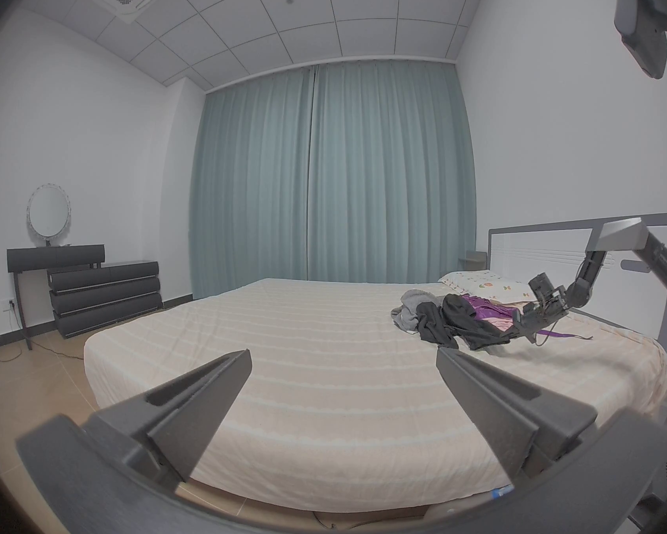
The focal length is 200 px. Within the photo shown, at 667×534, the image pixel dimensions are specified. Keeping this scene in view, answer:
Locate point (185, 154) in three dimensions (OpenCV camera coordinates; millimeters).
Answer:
(-1916, -1397, 2059)

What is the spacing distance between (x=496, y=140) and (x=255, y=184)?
2.376m

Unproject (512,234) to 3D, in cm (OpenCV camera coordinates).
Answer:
(127.1, -21.8, 113.2)

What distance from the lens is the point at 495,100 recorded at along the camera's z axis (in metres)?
1.030

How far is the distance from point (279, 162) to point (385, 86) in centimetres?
144.2

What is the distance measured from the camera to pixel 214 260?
228.9 centimetres

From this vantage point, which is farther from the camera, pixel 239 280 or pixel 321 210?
pixel 239 280

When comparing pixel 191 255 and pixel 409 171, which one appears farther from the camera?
pixel 191 255

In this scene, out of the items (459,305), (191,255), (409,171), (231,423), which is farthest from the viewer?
(191,255)

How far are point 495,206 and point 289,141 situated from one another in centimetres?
210.5

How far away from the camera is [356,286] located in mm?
1532

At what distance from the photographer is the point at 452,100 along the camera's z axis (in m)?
1.561

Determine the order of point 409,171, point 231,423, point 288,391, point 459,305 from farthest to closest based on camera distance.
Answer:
1. point 409,171
2. point 459,305
3. point 288,391
4. point 231,423

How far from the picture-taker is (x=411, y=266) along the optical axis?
188.1 cm

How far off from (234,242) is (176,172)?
119.0cm

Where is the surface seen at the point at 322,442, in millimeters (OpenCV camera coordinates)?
(-22, 301, 289)

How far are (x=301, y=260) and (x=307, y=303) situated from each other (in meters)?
1.028

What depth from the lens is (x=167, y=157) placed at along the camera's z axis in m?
1.815

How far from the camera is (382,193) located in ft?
6.040

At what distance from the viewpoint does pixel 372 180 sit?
1844 mm

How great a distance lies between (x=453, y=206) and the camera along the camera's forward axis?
5.713 ft

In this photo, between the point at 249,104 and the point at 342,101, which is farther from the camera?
the point at 249,104

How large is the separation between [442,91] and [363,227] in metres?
1.800
